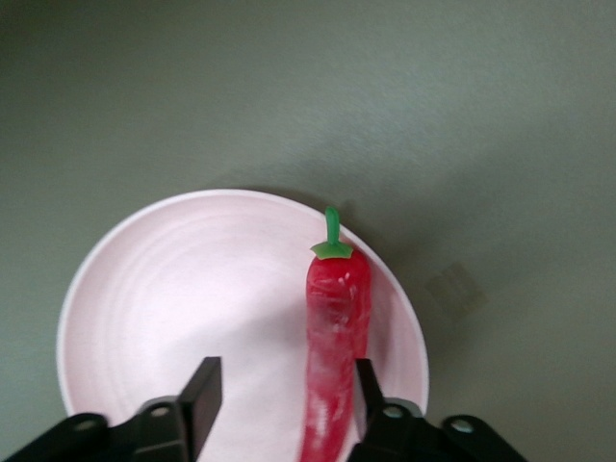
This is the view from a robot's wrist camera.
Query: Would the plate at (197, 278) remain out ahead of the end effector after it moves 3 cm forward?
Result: Yes
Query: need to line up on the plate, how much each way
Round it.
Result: The lateral and vertical move bringing the gripper in line with the plate is 5 cm left and 3 cm up.
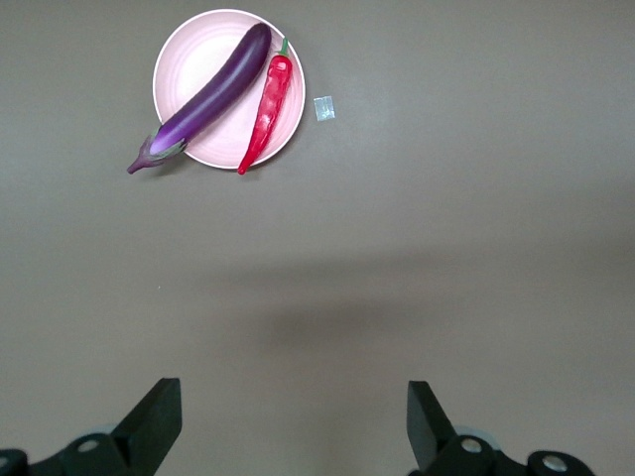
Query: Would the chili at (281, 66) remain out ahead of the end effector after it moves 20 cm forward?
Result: Yes
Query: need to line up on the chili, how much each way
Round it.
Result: The lateral and vertical move bringing the gripper in line with the chili is 4 cm left and 25 cm up.
